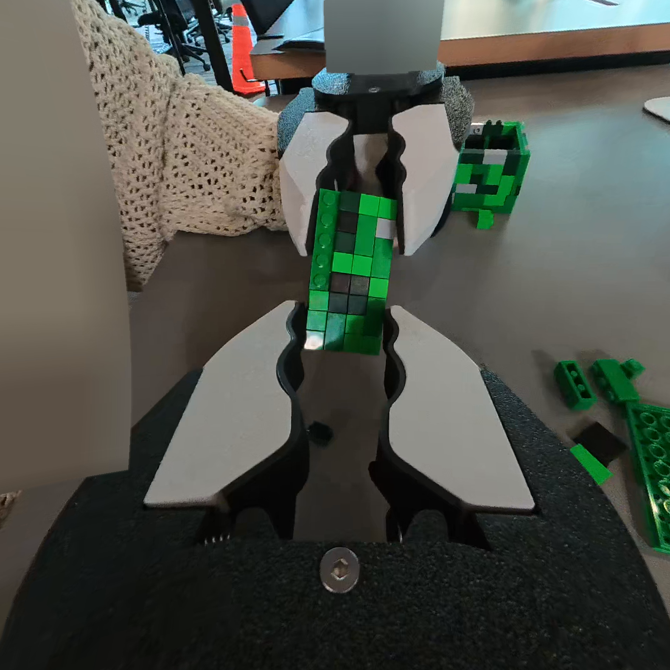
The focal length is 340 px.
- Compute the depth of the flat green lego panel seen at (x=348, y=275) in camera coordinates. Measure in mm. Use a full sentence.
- The camera sees the flat green lego panel seen at (x=348, y=275) at a depth of 137 mm.
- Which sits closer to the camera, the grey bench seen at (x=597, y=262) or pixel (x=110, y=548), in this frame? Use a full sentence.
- In the depth comparison of the grey bench seen at (x=597, y=262) and pixel (x=110, y=548), the closer one is pixel (x=110, y=548).
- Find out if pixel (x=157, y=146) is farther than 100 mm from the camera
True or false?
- True.
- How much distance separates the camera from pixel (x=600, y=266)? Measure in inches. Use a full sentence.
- Looking through the camera, pixel (x=600, y=266) is about 9 in away.
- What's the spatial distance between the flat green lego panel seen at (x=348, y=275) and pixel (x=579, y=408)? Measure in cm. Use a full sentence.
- Taking depth into account, the flat green lego panel seen at (x=348, y=275) and pixel (x=579, y=408) are 14 cm apart.
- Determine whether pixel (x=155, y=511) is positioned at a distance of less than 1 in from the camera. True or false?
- False.
